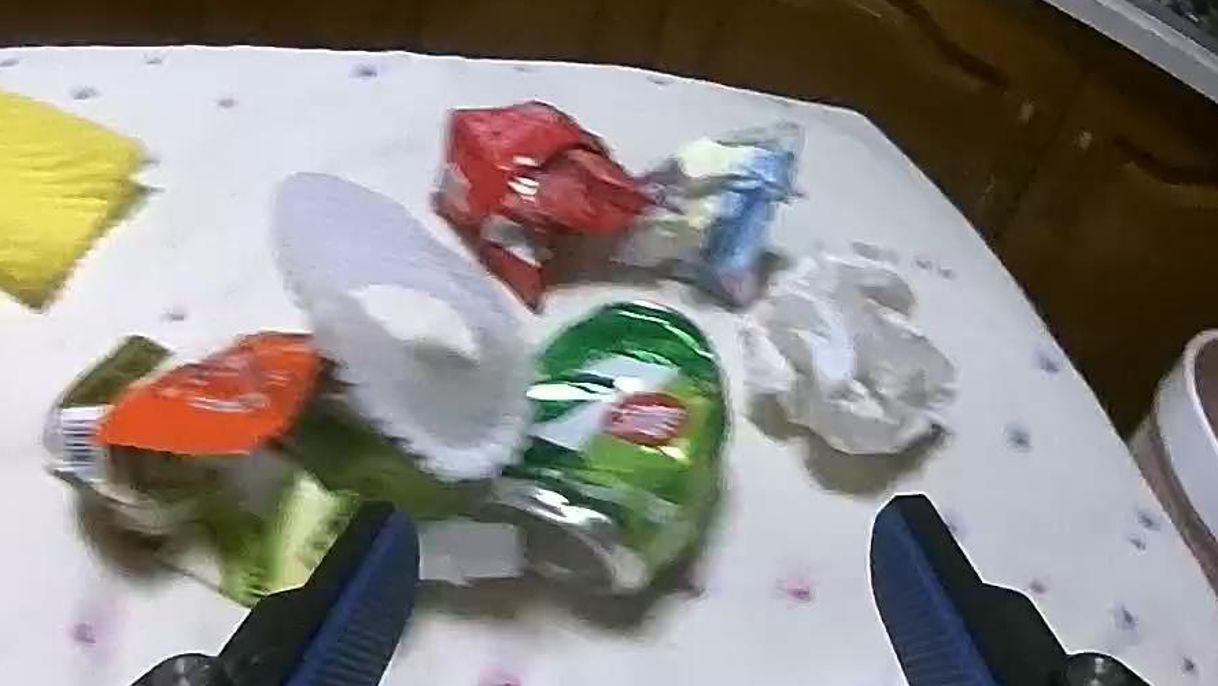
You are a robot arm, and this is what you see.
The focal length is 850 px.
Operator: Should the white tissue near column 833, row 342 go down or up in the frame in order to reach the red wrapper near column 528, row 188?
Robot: up
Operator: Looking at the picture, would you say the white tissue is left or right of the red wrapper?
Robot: right
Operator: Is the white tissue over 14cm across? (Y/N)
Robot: N
